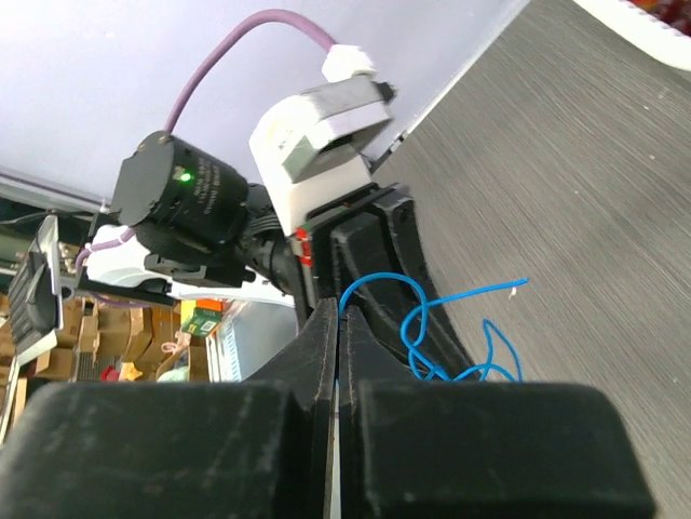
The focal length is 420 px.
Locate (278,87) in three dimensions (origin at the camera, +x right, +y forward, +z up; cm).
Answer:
(-10.4, 63.5, 25.9)

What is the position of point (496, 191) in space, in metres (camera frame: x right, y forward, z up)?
(0.186, 0.527, 0.084)

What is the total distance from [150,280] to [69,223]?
0.253 m

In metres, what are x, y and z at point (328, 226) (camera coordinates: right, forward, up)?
(-0.008, 0.196, 0.015)

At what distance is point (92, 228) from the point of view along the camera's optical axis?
47.8 centimetres

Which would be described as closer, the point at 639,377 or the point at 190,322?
the point at 639,377

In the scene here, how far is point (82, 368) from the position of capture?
10.833 feet

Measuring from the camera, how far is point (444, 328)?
0.701 feet

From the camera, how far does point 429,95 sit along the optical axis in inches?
28.25

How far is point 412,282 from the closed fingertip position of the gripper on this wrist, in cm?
7.3

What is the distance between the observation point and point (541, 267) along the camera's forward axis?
0.462m

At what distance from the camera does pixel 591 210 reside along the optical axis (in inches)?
17.21

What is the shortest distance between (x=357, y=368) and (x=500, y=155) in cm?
51.3

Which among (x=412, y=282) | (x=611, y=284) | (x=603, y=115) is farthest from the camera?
(x=603, y=115)

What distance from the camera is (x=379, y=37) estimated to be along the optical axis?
617 mm

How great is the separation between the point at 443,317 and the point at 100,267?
0.382m

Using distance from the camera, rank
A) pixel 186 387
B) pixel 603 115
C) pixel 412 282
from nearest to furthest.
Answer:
pixel 186 387 < pixel 412 282 < pixel 603 115

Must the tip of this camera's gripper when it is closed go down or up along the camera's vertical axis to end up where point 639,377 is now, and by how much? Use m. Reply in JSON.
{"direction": "down", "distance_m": 0.087}

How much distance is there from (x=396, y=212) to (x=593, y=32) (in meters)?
0.448

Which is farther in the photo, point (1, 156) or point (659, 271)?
point (1, 156)

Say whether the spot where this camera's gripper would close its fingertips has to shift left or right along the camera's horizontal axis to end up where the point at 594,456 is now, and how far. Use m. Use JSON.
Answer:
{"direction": "right", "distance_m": 0.021}

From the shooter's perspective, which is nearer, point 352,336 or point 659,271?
point 352,336

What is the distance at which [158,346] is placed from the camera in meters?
2.673

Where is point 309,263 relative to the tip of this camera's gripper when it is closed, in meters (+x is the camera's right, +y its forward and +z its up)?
(-0.015, 0.052, 0.016)

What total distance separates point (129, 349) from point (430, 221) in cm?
271.5

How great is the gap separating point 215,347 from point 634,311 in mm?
835

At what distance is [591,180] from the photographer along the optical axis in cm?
44.5
